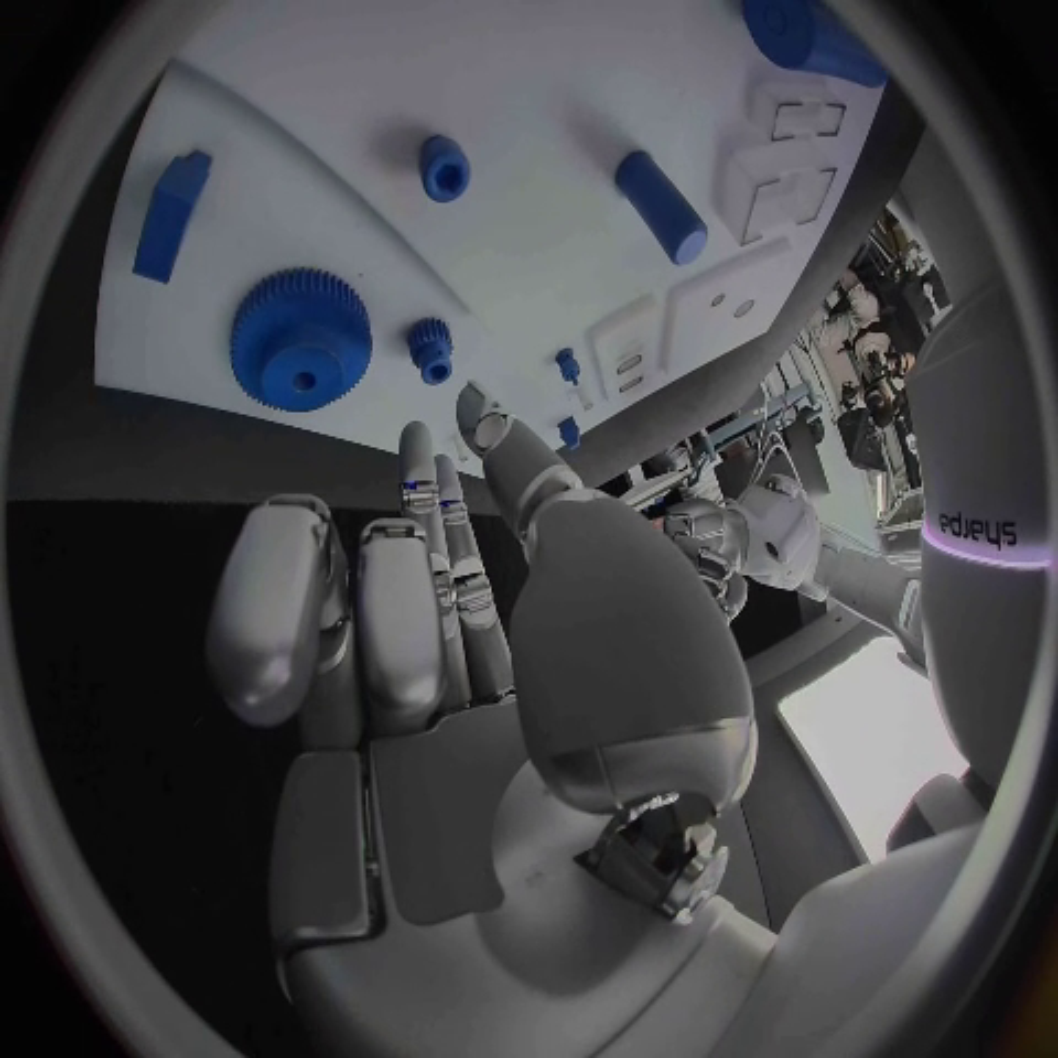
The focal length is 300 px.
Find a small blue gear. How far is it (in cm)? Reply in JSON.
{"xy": [428, 340], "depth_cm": 11.7}
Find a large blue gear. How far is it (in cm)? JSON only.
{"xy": [298, 336], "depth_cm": 7.7}
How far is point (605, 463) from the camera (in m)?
0.546
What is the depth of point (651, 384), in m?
0.285
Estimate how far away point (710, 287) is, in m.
0.158
